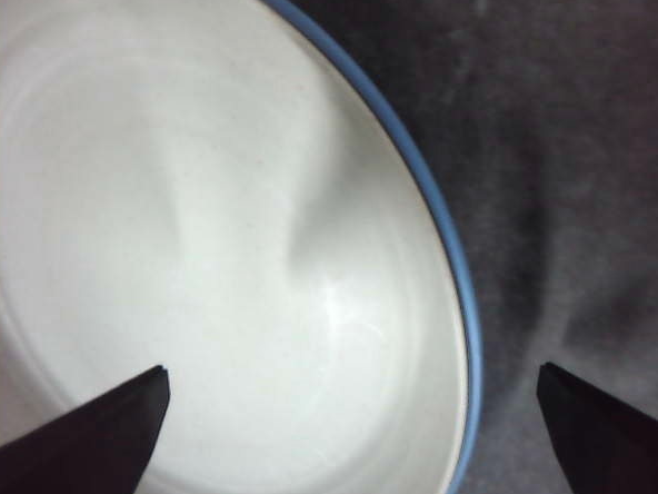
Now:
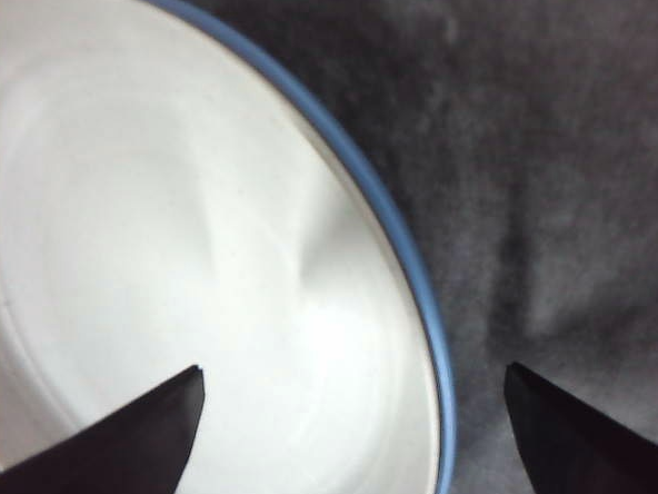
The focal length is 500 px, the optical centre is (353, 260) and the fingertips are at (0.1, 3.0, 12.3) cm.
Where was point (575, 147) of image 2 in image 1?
[595, 120]
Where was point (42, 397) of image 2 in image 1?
[33, 377]
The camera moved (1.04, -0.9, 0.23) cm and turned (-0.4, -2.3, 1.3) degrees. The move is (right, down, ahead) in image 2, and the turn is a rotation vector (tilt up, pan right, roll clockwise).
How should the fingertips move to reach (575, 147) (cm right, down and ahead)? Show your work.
Same point in image 1: (595, 120)
Lens distortion: small
With the camera's turn undone = (595, 120) rotated by (0.4, 2.3, -1.3) degrees = (617, 107)
Disparity in x = 617 - 575 = 42 px
Pixels from centre = 617 - 353 = 264 px
Depth = (focal length × move right - pixels from centre × move ahead) / disparity = (500 × 1.04 - 264 × 0.23) / 42 = (520 - 60.72) / 42 = 459.28 / 42 = 10.9 cm
Right of the camera = (x - centre x) × depth / focal length = (575 - 353) × 10.9 / 500 = 4.8 cm
Down from the camera = (y - centre y) × depth / focal length = (147 - 260) × 10.9 / 500 = -2.5 cm
From the fingertips = (right, down, depth) - fingertips = (4.8, -2.5, 10.9) - (0.1, 3.0, 12.3) = (4.7, -5.5, -1.4) cm
If I closed now, would that point be between the fingertips? no
